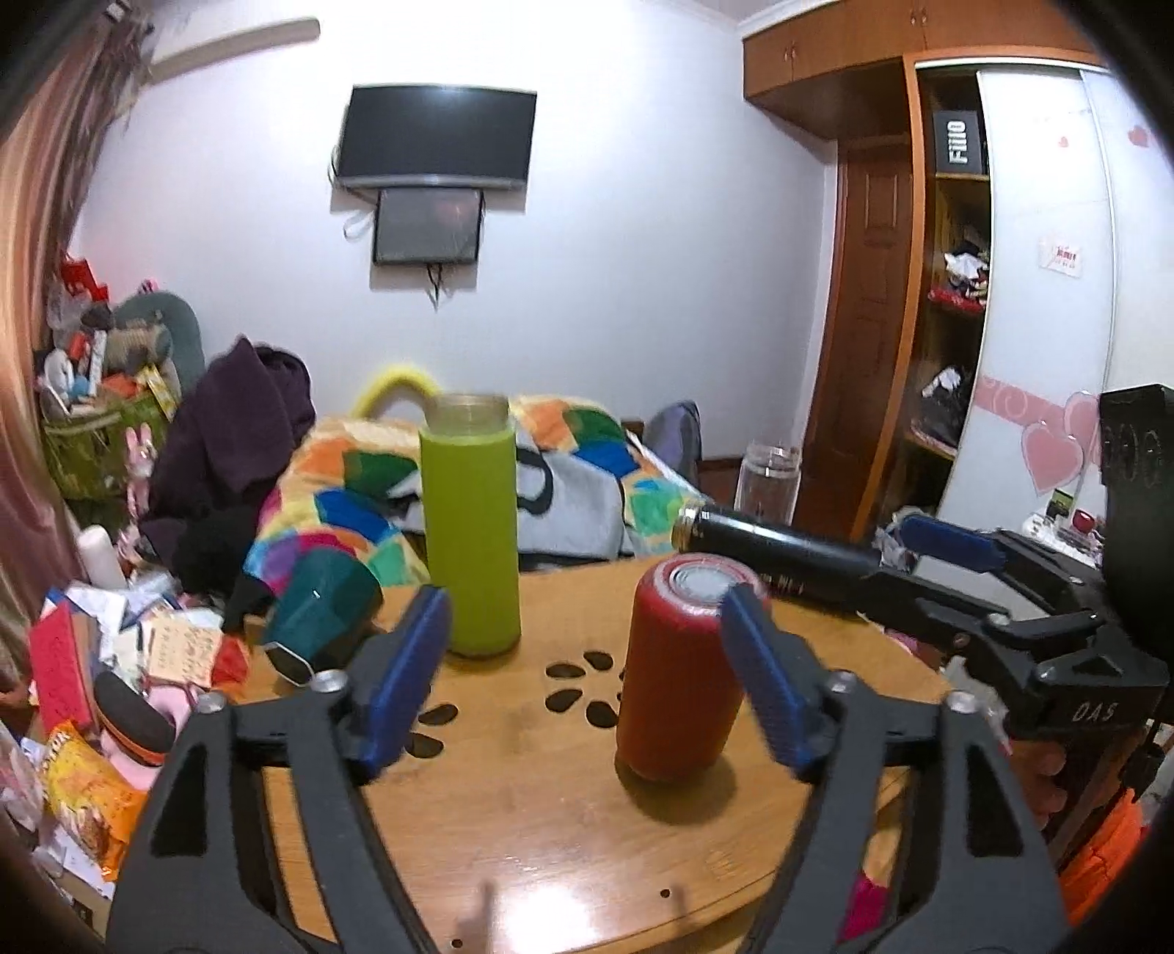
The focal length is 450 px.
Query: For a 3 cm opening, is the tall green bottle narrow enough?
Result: no
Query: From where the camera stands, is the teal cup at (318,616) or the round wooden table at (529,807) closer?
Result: the round wooden table
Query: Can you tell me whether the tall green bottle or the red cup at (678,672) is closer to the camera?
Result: the red cup
